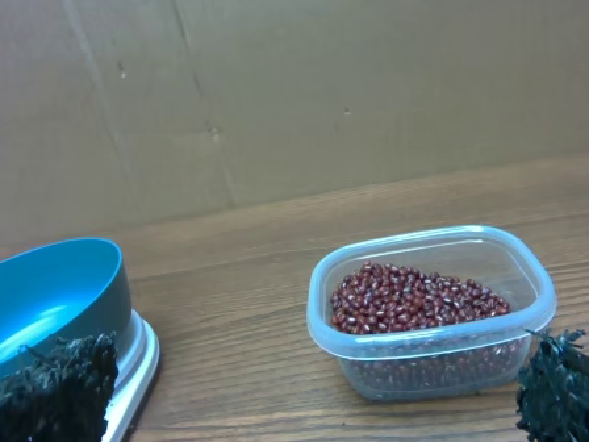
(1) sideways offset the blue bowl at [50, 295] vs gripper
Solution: 25.7 centimeters to the left
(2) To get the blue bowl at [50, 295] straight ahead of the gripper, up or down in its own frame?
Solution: down
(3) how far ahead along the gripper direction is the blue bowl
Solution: 24.7 centimeters
